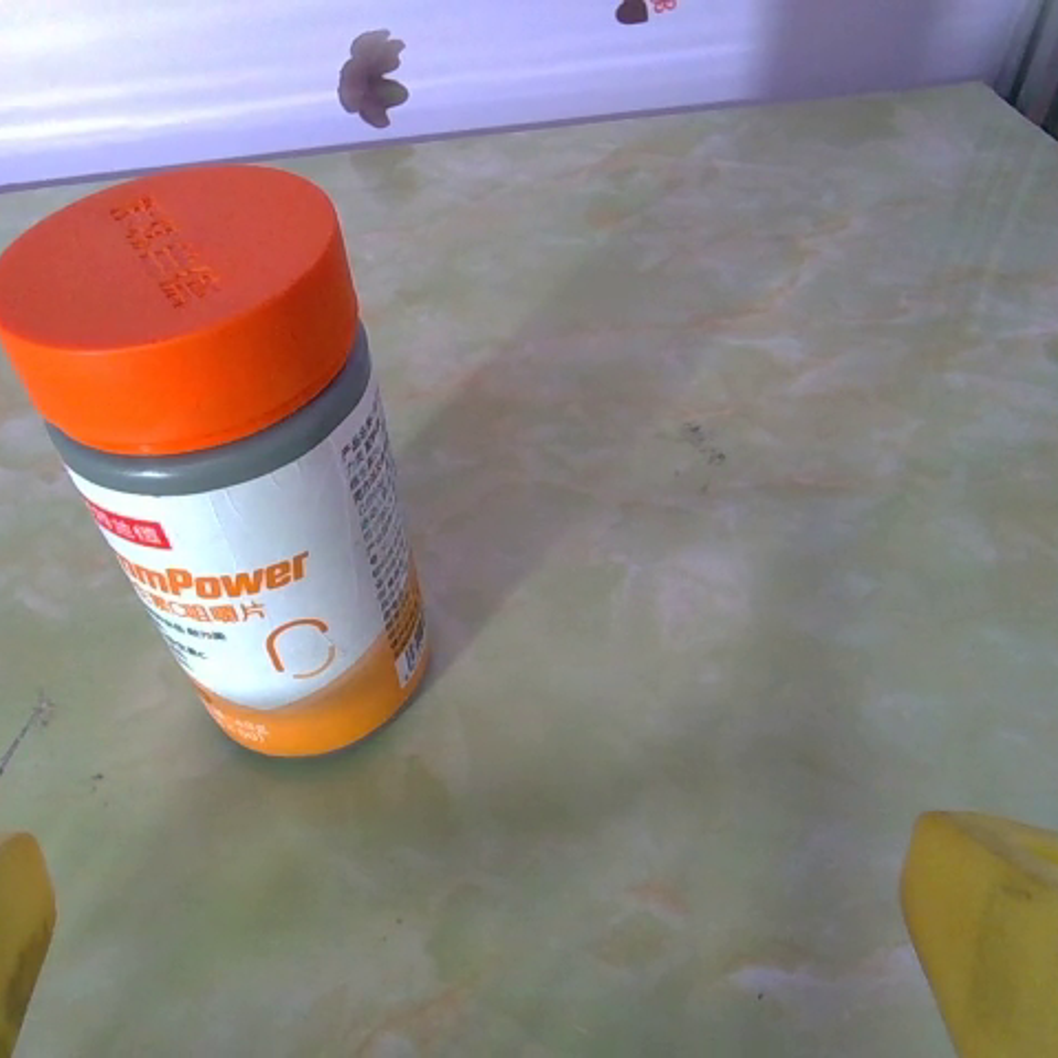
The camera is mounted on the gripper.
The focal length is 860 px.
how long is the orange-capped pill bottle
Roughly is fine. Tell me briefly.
About 11 cm.
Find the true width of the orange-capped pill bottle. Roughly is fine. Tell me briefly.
Around 5 cm across.
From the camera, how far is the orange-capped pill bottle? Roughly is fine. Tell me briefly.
Looks like 11 cm.
